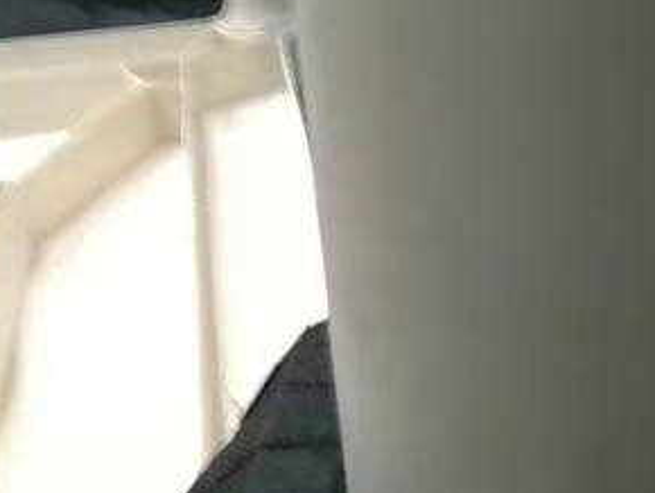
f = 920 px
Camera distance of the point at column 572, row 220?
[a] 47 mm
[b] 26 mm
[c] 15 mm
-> [a]
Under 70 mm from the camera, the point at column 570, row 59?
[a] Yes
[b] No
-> [a]
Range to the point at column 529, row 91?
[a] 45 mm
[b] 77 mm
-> [a]
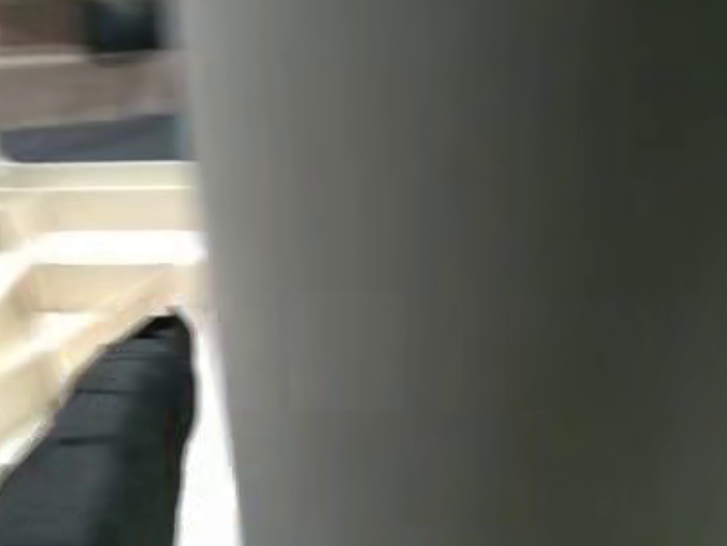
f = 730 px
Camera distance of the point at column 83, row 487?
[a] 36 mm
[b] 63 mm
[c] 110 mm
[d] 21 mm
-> [b]
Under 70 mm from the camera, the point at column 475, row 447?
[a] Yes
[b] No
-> [a]
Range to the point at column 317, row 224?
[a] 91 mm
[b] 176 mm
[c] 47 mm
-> [c]
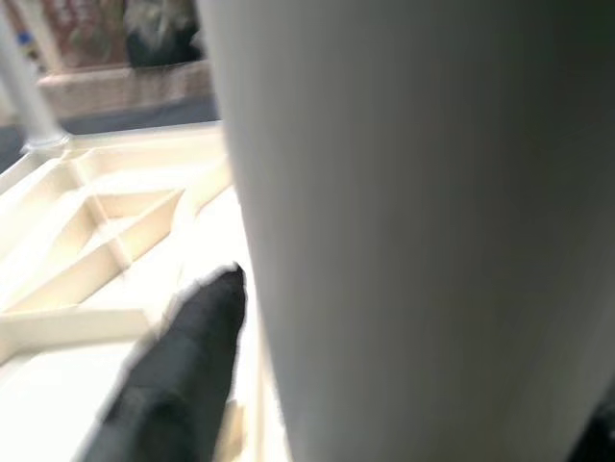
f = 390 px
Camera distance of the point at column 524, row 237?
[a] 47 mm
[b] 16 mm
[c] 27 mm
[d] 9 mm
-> [a]
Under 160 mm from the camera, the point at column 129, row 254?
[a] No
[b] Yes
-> [a]
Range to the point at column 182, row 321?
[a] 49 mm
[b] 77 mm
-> [b]
